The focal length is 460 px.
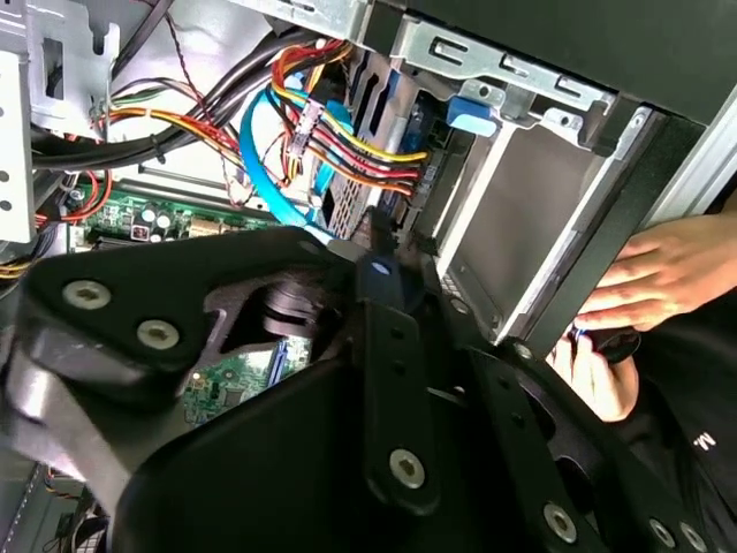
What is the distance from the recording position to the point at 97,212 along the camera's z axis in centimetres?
29.7

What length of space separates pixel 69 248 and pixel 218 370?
155 mm

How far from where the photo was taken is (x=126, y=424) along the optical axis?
6.5 centimetres

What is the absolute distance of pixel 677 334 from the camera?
0.532 meters

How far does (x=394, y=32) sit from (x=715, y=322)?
1.817 feet

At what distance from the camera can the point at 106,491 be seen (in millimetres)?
62

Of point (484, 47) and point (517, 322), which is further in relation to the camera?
point (517, 322)

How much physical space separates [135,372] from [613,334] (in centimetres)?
45.6

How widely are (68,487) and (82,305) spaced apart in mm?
383

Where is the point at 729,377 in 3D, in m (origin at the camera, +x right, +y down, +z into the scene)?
(0.399, 0.113, 0.495)

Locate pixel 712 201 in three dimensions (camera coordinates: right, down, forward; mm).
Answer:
(322, -68, 420)

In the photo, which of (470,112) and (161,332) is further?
(470,112)

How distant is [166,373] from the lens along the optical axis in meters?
0.065

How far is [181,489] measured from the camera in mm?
55

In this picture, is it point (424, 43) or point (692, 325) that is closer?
point (424, 43)

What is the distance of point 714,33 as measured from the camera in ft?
0.483

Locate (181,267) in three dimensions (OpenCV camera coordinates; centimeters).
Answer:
(-3.4, -0.1, 8.3)

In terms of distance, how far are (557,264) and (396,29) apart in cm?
12.0

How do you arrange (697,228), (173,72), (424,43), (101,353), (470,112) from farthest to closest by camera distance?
(697,228)
(173,72)
(470,112)
(424,43)
(101,353)

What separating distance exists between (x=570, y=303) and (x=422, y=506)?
168 millimetres

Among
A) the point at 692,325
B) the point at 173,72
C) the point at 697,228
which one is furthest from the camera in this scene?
the point at 692,325

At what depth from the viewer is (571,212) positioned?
19.2cm

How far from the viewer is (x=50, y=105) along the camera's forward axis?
21.9 cm
